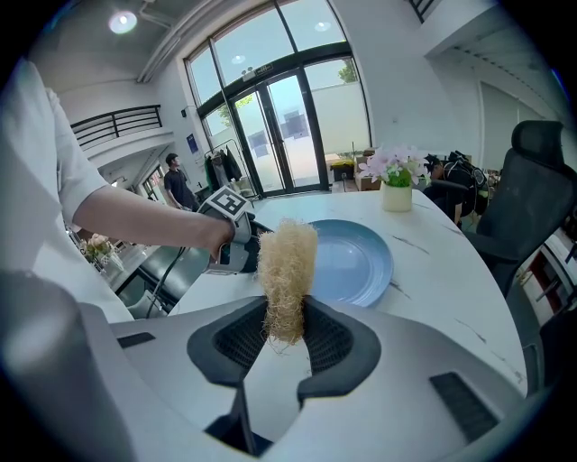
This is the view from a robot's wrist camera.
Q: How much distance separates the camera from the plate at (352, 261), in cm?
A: 26
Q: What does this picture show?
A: A gripper holds a tan, fibrous object over a white marble-patterned table with a blue plate and a flower pot, while a person in white stands at the left in a bright room with tall glass doors.
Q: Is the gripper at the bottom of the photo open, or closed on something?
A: Closed on an object
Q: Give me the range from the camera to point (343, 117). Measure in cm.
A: 190
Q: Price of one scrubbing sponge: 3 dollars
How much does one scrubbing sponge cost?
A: 3 dollars
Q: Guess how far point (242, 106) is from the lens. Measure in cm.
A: 222
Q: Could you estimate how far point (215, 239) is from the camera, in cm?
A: 22
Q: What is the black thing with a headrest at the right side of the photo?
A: It is an office chair.
